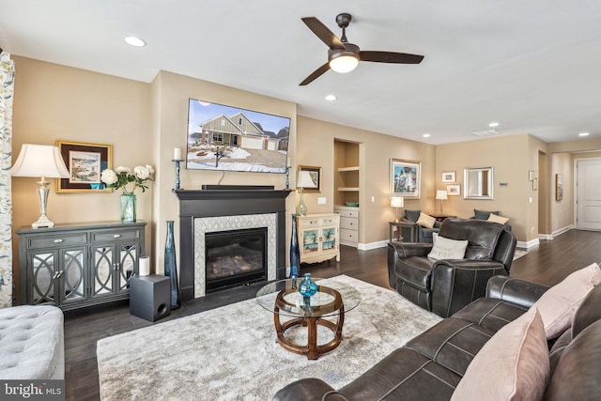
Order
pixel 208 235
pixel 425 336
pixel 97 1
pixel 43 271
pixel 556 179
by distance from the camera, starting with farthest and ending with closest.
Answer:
pixel 556 179 > pixel 208 235 > pixel 43 271 > pixel 97 1 > pixel 425 336

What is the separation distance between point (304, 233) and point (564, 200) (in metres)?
9.50

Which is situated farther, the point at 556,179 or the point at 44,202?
the point at 556,179

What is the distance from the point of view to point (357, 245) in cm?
648

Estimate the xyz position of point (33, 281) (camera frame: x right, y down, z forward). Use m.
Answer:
(-2.57, 0.78, 2.70)

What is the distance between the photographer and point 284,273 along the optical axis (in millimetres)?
4281

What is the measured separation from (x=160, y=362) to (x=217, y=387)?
1.89ft

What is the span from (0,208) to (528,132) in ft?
29.3

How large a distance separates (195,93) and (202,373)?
10.00 feet

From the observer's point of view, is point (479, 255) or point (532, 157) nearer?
point (479, 255)

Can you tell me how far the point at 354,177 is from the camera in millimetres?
7270

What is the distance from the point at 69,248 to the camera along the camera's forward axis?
2857 mm

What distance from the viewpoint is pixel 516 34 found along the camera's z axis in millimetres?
2471

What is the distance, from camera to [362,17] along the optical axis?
7.37 ft

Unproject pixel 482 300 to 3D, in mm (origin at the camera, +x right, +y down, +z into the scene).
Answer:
(1370, 757, 2113)

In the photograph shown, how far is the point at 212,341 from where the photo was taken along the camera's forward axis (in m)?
2.43

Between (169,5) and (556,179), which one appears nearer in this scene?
(169,5)

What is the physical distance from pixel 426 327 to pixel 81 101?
176 inches

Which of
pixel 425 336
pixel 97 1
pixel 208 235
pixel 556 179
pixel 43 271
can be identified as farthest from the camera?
pixel 556 179

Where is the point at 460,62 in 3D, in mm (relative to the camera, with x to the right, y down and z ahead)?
(1723, -1486, 3018)

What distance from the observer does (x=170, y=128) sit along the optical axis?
11.0 feet

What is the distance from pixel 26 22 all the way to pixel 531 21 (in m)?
4.20

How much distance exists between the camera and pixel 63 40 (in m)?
2.68
